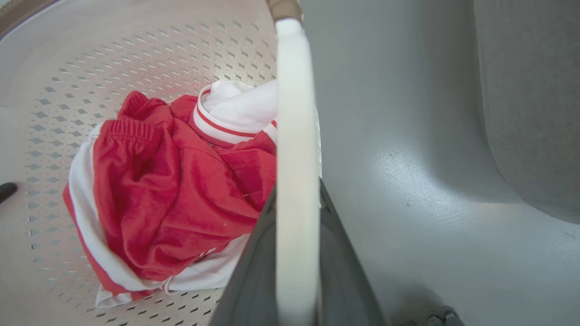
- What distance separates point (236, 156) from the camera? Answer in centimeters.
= 19.7
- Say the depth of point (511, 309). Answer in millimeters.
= 284
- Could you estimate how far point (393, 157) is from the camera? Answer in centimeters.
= 33.5
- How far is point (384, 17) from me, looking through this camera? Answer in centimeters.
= 35.0
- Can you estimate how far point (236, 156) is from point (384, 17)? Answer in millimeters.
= 339
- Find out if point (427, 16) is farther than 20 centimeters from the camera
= yes
